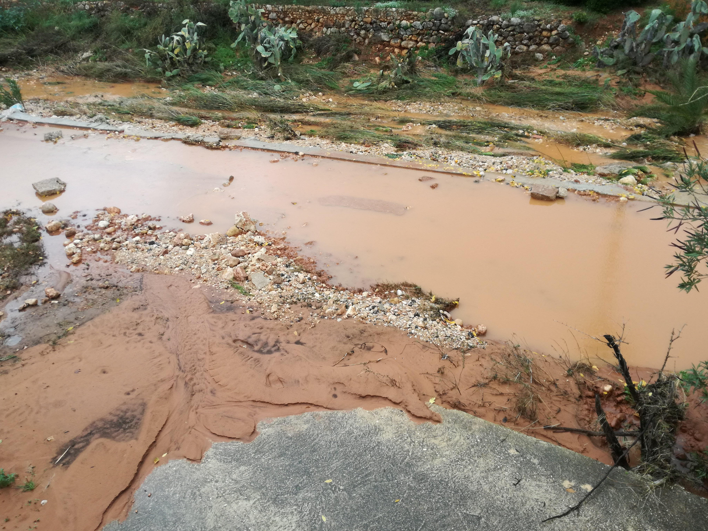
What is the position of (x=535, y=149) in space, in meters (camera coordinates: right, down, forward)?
(2.86, -1.83, 7.28)

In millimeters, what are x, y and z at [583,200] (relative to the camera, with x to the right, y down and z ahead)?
(2997, -848, 6032)

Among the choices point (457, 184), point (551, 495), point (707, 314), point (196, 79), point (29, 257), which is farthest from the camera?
point (196, 79)

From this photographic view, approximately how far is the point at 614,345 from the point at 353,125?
629cm

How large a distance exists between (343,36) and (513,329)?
9.51 m

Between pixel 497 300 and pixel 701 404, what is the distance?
178cm

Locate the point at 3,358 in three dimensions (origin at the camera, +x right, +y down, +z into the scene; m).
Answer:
(-3.00, 0.79, 3.96)

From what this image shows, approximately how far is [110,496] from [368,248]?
3.39 metres

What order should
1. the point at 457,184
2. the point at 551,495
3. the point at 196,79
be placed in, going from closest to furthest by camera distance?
the point at 551,495 → the point at 457,184 → the point at 196,79

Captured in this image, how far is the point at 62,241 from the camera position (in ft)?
18.2

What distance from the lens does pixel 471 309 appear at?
14.7 feet

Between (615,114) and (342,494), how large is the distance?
821 cm

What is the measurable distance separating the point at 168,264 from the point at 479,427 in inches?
142

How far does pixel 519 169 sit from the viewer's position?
666 cm

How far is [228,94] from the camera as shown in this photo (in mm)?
9728

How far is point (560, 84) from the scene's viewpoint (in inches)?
356

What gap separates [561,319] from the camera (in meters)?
4.33

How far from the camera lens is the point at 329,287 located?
15.5 ft

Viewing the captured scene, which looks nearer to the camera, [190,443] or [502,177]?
[190,443]

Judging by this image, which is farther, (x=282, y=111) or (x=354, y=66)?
(x=354, y=66)

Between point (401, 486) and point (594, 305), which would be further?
point (594, 305)

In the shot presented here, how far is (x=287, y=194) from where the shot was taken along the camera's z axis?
6.43 metres

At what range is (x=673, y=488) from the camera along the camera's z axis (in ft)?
9.21
